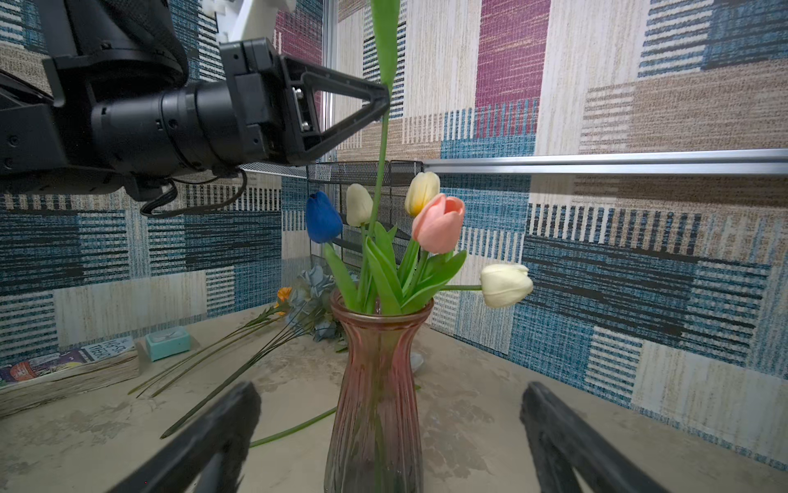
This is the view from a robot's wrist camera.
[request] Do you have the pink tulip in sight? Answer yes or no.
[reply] yes
